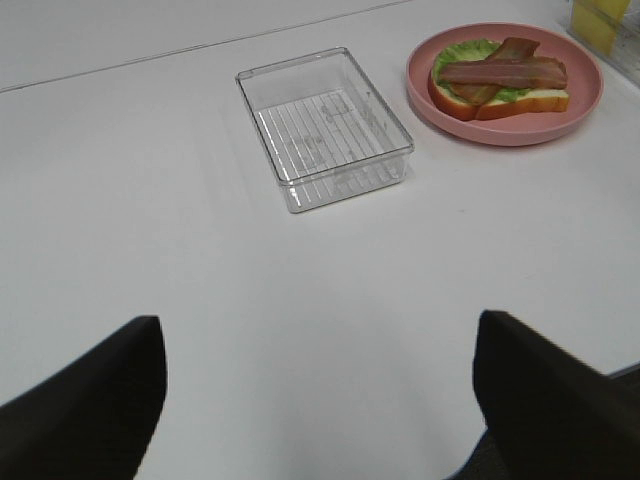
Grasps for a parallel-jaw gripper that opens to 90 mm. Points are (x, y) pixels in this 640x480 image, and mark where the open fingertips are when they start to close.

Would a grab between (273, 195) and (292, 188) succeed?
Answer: No

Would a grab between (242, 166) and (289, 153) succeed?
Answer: Yes

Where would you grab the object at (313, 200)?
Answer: [[348, 112], [391, 104]]

